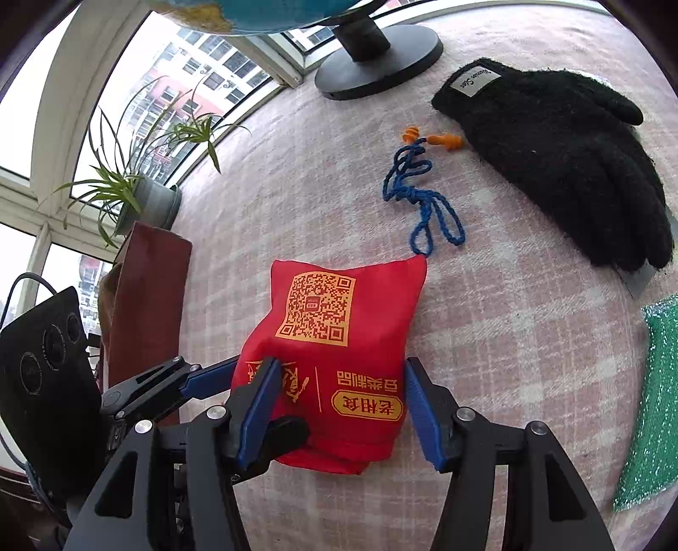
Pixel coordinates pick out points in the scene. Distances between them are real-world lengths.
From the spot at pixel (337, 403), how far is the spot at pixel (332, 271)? 61 mm
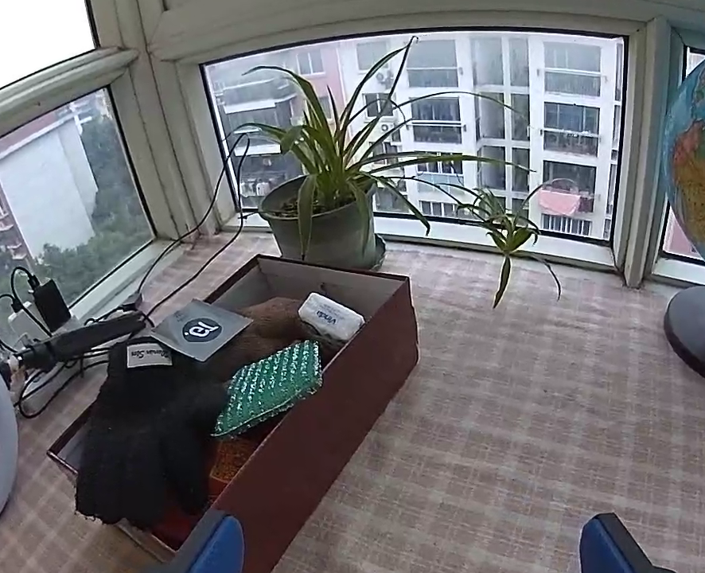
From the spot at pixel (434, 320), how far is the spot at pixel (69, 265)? 587 mm
